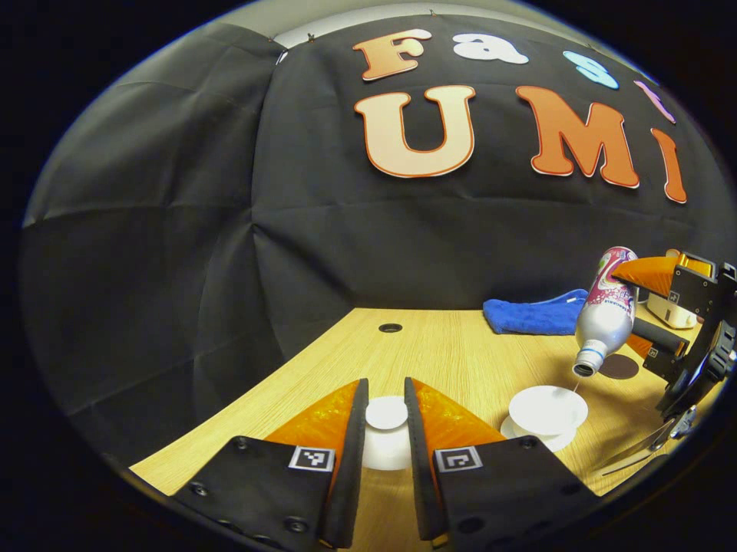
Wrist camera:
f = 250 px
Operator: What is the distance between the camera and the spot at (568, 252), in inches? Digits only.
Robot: 19.5
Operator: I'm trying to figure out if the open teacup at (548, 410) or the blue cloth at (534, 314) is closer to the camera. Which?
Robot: open teacup
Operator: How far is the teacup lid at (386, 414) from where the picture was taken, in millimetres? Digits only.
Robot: 102
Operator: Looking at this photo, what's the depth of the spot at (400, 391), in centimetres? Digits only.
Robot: 32.5
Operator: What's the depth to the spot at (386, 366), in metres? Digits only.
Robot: 0.409
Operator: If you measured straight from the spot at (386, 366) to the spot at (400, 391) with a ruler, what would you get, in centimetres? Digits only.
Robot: 8.6
